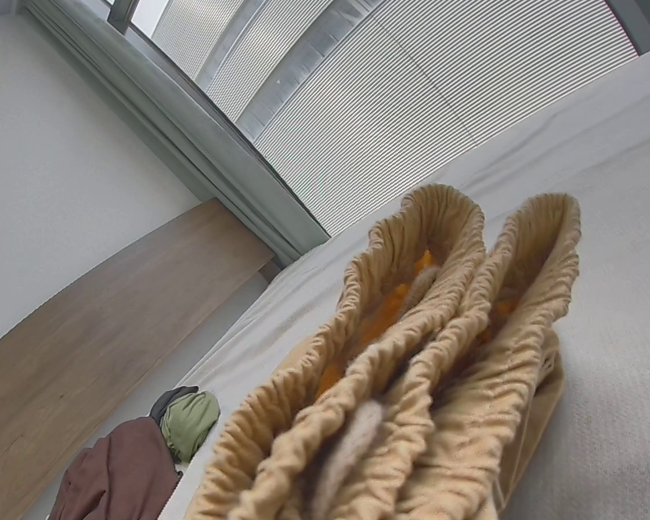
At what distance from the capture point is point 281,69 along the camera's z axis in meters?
1.101

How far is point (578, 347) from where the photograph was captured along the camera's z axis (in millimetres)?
111

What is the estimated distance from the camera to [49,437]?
1.656ft

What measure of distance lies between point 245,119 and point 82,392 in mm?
1195

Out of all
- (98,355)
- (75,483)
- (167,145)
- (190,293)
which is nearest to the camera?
(75,483)

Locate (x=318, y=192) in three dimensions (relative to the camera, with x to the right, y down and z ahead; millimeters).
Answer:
(-26, -283, 1272)

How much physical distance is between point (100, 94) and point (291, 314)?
164.3 cm

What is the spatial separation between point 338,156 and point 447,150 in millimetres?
401

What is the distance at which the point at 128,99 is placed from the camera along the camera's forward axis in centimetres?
120.3

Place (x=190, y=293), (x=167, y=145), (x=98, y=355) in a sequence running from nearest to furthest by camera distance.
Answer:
(x=98, y=355) < (x=190, y=293) < (x=167, y=145)

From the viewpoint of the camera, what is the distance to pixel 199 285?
3.495ft

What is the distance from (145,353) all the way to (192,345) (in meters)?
0.164

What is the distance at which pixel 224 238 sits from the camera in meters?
1.256

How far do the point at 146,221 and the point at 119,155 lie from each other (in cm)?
39.2

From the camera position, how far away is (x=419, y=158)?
105.5 cm

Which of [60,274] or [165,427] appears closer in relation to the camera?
[165,427]

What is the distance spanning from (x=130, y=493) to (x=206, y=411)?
0.151m

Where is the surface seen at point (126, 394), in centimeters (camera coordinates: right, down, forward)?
(-58.5, 36.9, 70.8)

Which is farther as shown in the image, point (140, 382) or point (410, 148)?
point (410, 148)

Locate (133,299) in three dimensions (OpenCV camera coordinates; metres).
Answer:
(-0.634, 0.107, 0.877)

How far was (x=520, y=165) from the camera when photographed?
1.296ft

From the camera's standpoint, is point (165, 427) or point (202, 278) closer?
point (165, 427)

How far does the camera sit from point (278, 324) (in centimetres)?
51.4
